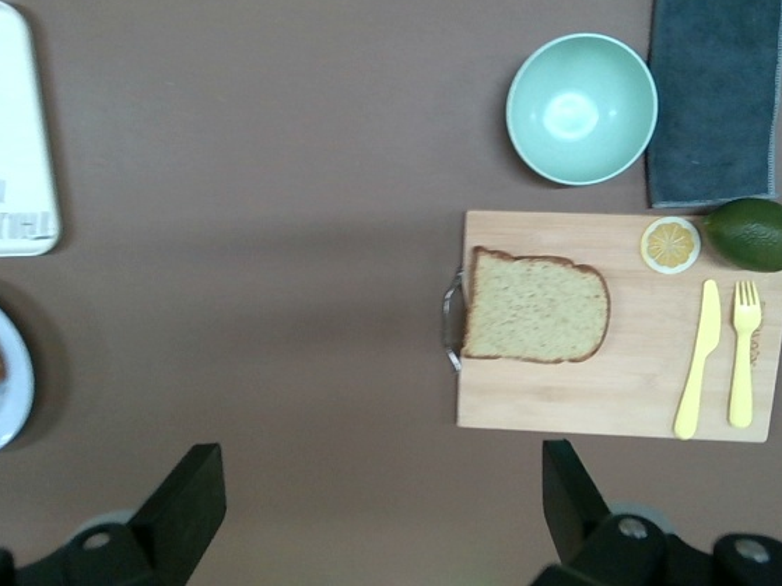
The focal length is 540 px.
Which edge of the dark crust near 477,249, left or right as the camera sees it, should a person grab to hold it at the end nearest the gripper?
left
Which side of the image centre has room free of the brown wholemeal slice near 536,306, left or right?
left
